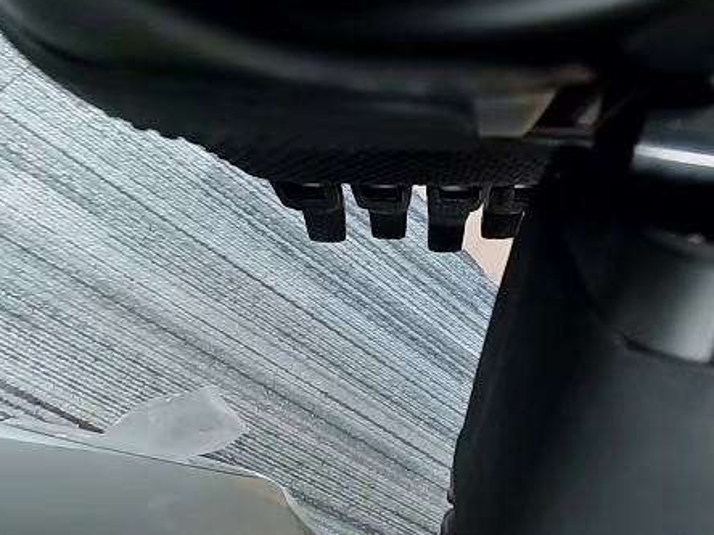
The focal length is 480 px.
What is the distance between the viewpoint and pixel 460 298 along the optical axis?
1.953ft

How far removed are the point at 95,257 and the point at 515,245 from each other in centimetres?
45.0

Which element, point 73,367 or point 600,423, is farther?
point 73,367

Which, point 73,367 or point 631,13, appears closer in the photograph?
point 631,13

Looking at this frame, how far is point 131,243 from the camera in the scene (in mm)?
460

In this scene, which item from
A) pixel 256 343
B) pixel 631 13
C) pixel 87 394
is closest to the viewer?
pixel 631 13

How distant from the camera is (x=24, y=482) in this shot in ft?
0.511

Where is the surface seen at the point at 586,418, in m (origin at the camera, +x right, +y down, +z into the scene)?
(0.023, 0.015, 0.045)

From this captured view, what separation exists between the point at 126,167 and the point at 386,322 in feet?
0.936

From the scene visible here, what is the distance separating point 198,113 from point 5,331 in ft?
1.417

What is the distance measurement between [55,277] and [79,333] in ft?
0.160

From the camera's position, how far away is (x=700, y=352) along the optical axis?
0.039m

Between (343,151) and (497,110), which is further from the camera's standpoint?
(343,151)

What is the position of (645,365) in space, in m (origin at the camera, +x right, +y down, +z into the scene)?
(0.027, 0.009, 0.041)

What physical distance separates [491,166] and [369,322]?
469mm

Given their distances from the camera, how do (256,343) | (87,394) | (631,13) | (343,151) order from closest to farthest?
(631,13), (343,151), (87,394), (256,343)

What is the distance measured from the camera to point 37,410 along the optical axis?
396 millimetres

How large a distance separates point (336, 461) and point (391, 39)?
1.569 ft

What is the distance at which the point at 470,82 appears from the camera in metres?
0.047

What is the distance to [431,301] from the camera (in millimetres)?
575

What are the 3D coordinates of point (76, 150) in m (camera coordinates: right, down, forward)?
(-0.235, -0.097, 0.465)

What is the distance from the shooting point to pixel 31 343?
1.341ft

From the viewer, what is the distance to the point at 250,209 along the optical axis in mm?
513
